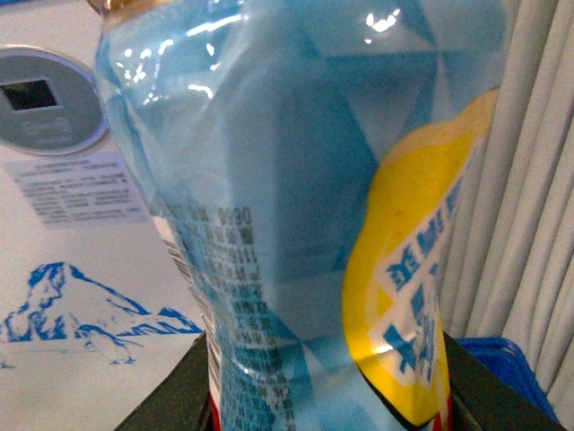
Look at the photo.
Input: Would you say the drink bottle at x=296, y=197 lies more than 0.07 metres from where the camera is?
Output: No
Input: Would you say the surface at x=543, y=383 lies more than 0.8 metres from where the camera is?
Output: No
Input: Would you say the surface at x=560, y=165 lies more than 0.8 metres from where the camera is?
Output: No
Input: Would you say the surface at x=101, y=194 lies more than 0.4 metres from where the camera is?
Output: No
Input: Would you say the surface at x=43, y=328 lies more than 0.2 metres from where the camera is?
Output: Yes
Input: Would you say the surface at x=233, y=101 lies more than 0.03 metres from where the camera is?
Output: Yes
